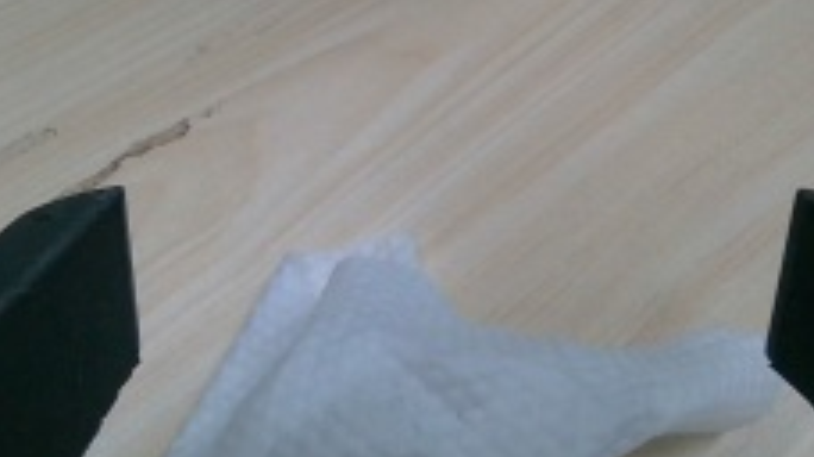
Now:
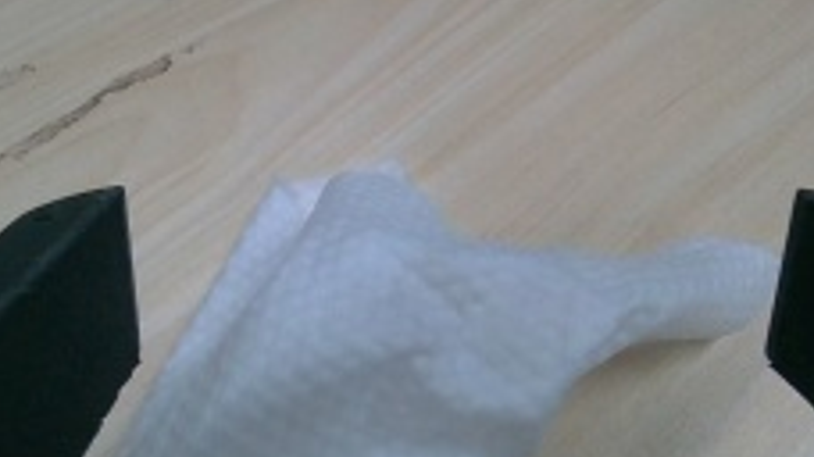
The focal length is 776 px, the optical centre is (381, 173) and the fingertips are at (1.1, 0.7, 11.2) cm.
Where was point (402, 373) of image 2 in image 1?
out of view
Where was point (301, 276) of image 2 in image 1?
[303, 376]
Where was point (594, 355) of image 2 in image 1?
out of view
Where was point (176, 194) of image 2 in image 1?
[190, 263]
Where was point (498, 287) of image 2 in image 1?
[498, 392]
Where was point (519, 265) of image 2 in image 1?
[521, 368]
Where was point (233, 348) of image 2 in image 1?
[235, 449]
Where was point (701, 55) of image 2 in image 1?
[719, 125]
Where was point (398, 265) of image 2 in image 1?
[398, 368]
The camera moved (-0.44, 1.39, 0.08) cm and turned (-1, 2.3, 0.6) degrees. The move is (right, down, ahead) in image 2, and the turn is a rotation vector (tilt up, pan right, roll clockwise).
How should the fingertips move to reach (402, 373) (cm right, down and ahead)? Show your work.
Same point in image 1: out of view, so can't triangulate
Estimated depth ≈ 11.3 cm
Right of the camera = (x - centre x) * depth / focal length = (402 - 381) * 11.3 / 776 = 0.3 cm
Down from the camera = (y - centre y) * depth / focal length = (373 - 173) * 11.3 / 776 = 2.9 cm
Offset = (right, down, depth) - fingertips = (0.3, 2.9, 11.3) - (1.1, 0.7, 11.2) = (-0.8, 2.2, 0.1) cm
Would closing now pinch that exact spot? no
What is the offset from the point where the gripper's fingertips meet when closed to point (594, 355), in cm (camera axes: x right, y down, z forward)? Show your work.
Same point in image 1: out of view, so can't triangulate
Estimated depth ≈ 11.9 cm
Right of the camera = (x - centre x) * depth / focal length = (594 - 381) * 11.9 / 776 = 3.3 cm
Down from the camera = (y - centre y) * depth / focal length = (355 - 173) * 11.9 / 776 = 2.8 cm
Offset = (right, down, depth) - fingertips = (3.3, 2.8, 11.9) - (1.1, 0.7, 11.2) = (2.2, 2.1, 0.7) cm
Would closing now pinch that exact spot? no
